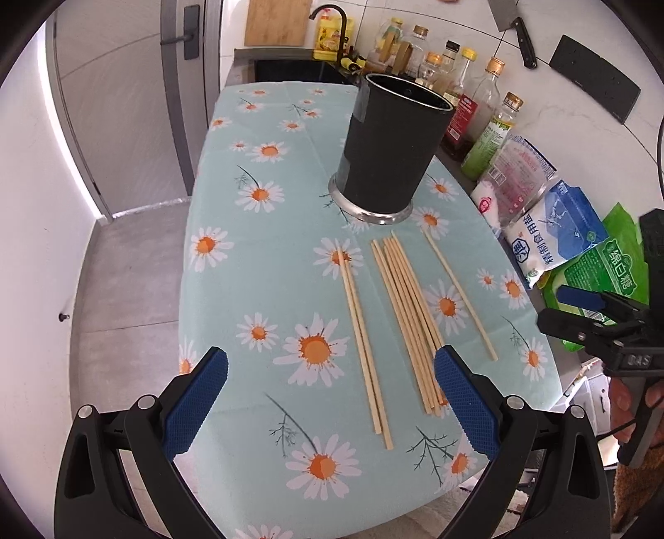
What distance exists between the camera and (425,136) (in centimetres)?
21.6

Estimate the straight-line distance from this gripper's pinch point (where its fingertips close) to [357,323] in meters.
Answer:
0.112

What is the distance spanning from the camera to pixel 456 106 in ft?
1.341

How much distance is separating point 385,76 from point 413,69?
1.194 ft

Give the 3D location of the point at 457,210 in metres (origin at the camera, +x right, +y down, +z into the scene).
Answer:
(0.197, -0.108, 0.366)

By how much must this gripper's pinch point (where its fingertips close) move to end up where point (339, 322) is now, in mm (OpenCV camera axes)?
(5, 8, 108)

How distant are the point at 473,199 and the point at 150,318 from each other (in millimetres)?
1331

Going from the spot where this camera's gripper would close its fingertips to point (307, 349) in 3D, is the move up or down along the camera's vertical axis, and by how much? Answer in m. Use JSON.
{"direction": "down", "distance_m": 0.028}

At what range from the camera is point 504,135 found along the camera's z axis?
13.41 inches

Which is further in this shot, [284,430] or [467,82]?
[467,82]

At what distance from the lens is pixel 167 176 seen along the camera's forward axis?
3.810ft

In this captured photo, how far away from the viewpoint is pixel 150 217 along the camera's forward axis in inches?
50.22

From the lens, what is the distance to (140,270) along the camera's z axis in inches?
43.68

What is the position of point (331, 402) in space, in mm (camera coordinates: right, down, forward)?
(-2, 106, 199)

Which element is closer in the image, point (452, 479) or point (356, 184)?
point (452, 479)

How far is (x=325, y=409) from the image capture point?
0.640ft

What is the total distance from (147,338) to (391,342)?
3.930 ft

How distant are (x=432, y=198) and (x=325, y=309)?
25.4 centimetres

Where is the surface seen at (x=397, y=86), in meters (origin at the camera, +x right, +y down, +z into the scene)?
(0.078, -0.235, 0.242)

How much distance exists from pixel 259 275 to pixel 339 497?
0.222m

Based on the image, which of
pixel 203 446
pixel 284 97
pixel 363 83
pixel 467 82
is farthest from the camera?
pixel 284 97

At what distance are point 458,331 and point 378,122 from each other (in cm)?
23.4

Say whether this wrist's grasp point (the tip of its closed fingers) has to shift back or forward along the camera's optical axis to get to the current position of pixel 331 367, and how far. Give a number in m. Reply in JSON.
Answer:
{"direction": "forward", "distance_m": 0.084}

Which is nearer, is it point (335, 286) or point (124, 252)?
point (335, 286)

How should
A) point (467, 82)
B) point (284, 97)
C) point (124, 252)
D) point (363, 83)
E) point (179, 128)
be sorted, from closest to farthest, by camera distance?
point (363, 83)
point (467, 82)
point (284, 97)
point (179, 128)
point (124, 252)

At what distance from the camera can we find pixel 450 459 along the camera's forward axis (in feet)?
0.594

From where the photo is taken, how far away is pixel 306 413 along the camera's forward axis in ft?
0.624
